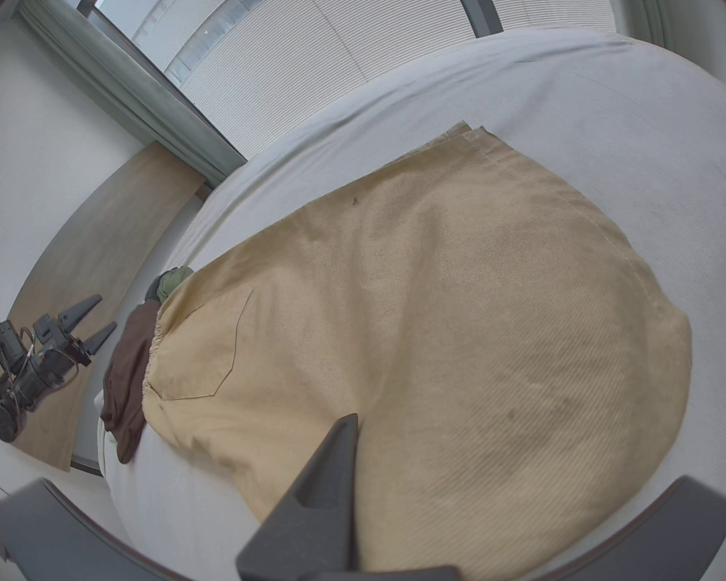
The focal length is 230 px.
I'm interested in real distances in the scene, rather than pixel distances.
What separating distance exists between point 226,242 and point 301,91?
38.84 inches

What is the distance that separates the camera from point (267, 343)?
6.19 inches

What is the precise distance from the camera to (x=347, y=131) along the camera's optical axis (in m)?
0.40

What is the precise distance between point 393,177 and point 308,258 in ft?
0.32

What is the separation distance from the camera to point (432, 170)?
0.547ft

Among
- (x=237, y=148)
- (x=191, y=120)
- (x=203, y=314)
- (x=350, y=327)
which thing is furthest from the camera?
(x=237, y=148)

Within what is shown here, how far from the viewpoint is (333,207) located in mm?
194

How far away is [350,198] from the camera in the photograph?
0.19 metres

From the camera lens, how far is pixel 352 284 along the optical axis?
147 mm

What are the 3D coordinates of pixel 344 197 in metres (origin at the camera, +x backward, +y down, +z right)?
(-0.194, -0.080, -0.016)

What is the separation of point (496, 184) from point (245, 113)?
1358mm

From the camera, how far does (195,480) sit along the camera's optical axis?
151 mm

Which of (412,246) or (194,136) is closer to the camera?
(412,246)

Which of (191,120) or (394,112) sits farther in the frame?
(191,120)

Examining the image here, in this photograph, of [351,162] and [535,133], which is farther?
[351,162]

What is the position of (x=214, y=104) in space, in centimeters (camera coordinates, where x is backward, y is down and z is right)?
(-88.2, -96.5, -76.4)

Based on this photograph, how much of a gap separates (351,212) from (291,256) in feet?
0.21

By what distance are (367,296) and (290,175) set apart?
0.40m

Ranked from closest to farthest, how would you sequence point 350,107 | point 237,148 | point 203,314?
point 203,314, point 350,107, point 237,148

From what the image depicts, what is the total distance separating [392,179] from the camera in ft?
0.60

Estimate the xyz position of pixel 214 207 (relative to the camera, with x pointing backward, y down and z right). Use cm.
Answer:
(-79.1, -32.7, -58.0)

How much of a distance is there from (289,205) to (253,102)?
3.577 feet

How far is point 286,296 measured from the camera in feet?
0.56
